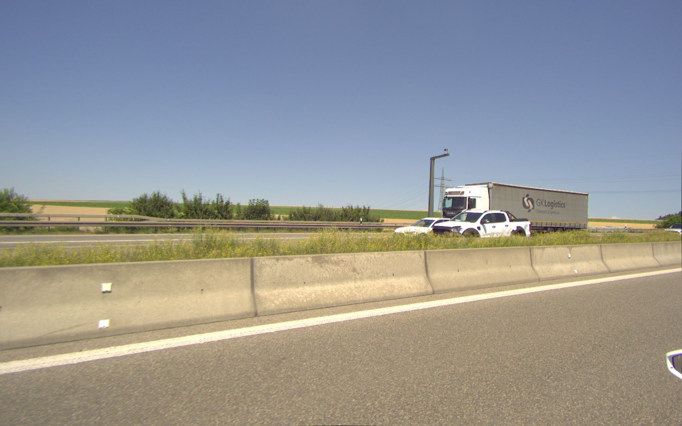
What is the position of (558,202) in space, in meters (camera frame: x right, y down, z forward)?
(19.07, -1.11, 31.07)

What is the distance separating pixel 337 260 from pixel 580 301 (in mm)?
4540

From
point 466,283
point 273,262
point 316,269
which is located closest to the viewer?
point 273,262

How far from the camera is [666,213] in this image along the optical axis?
260 ft

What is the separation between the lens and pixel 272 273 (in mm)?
5426

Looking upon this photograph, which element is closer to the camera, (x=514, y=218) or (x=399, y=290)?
(x=399, y=290)

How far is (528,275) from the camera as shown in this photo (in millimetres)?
8446

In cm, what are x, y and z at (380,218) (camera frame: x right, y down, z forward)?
(381, 29, 3559)

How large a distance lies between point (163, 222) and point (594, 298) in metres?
22.9

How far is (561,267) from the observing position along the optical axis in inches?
366

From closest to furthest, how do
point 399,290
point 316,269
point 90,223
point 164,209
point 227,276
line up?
1. point 227,276
2. point 316,269
3. point 399,290
4. point 90,223
5. point 164,209

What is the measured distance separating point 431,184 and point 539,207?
1073cm

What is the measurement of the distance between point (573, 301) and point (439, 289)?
2.31 m

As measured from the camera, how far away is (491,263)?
805 centimetres

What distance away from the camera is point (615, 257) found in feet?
36.1

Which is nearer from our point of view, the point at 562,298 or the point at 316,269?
the point at 316,269

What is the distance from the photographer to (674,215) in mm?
78423

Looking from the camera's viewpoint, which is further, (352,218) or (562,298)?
(352,218)

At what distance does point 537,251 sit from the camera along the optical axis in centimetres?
898

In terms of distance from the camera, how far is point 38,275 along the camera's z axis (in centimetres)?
400

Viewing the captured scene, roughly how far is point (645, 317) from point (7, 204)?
29.9 metres

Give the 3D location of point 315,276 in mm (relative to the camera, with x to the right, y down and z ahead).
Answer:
(-463, 965, 5761)

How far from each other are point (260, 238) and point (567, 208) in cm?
3289
